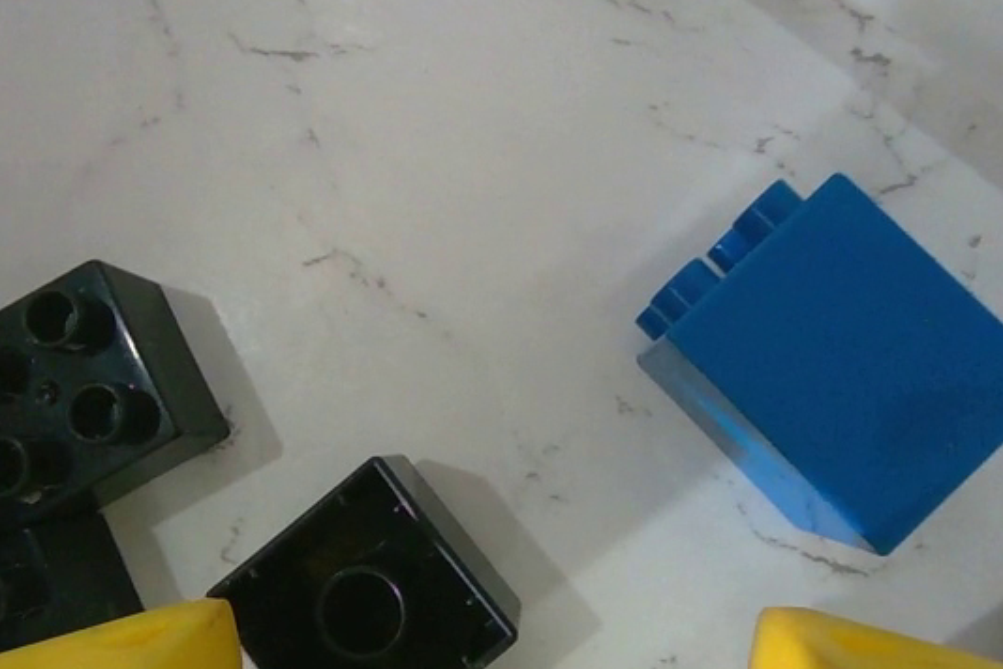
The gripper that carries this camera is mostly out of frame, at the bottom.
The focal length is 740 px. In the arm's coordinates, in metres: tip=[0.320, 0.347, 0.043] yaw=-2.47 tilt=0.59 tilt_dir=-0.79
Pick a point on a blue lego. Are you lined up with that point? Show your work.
Blue lego: pixel (833, 356)
Spot straight below the gripper: (502, 624)
Error right in the image ~ 0.042 m
Error up in the image ~ 0.035 m
Image right, in the arm's axes = (cos(yaw), sin(yaw)) = (cos(-2.47), sin(-2.47)) = (-0.783, -0.622)
Image up, in the arm's axes = (-sin(yaw), cos(yaw)) = (0.622, -0.783)
Move = error right * image right + error up * image up = 0.042 * (-0.783, -0.622) + 0.035 * (0.622, -0.783) = (-0.011, -0.054) m
Target = tip + move = (0.320, 0.347) + (-0.011, -0.054) = (0.309, 0.293) m
Length of the move = sqrt((-0.011)**2 + (-0.054)**2) = 0.055 m
Lined up (within 0.02 m)? 0.055 >= 0.02, so no
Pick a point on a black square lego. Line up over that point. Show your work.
Black square lego: pixel (372, 606)
Spot straight below the gripper: (502, 624)
Error right in the image ~ -0.019 m
Error up in the image ~ 0.002 m
Image right, in the arm's axes = (cos(yaw), sin(yaw)) = (cos(-2.47), sin(-2.47)) = (-0.783, -0.622)
Image up, in the arm's axes = (-sin(yaw), cos(yaw)) = (0.622, -0.783)
Move = error right * image right + error up * image up = -0.019 * (-0.783, -0.622) + 0.002 * (0.622, -0.783) = (0.016, 0.010) m
Target = tip + move = (0.320, 0.347) + (0.016, 0.010) = (0.336, 0.357) m
Length of the move = sqrt(0.016**2 + 0.010**2) = 0.019 m
Lined up before moving (within 0.02 m)? 0.019 < 0.02, so yes
